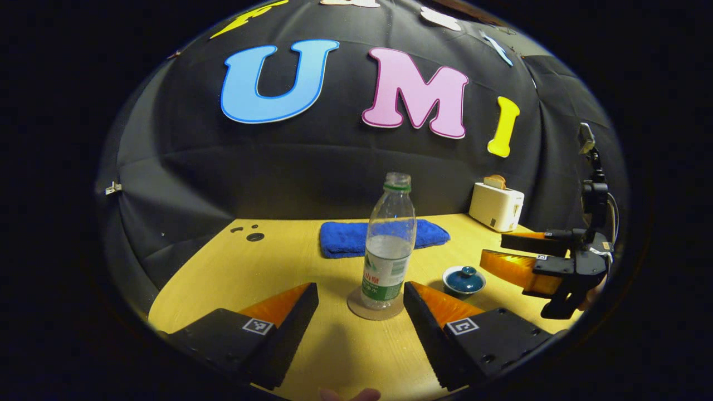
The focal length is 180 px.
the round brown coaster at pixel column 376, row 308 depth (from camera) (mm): 232
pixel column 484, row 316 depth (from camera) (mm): 65
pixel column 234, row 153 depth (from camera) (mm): 394
